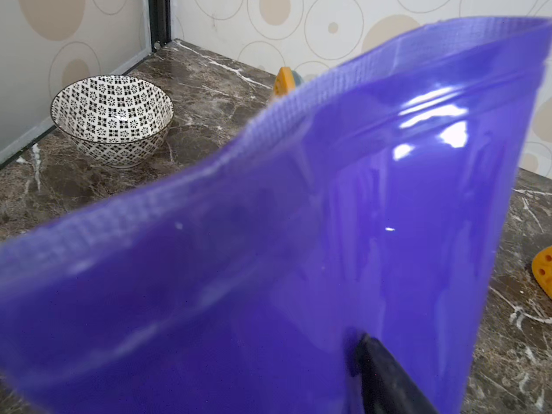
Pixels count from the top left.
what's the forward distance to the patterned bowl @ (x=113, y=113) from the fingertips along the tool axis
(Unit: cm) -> 29.6 cm.
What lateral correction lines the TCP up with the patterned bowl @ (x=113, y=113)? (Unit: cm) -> 18.9 cm left or so.
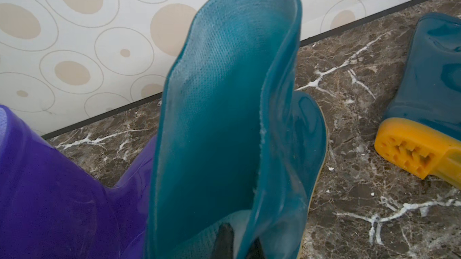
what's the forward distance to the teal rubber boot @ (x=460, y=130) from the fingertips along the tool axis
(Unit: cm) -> 15.8 cm.
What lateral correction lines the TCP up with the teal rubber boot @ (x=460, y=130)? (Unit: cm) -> 25.8 cm right or so.
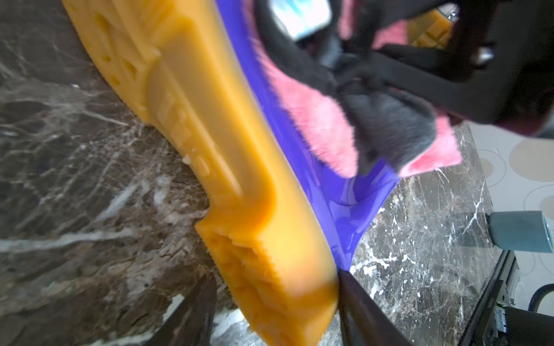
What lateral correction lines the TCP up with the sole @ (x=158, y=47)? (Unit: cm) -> 3.4 cm left or so.
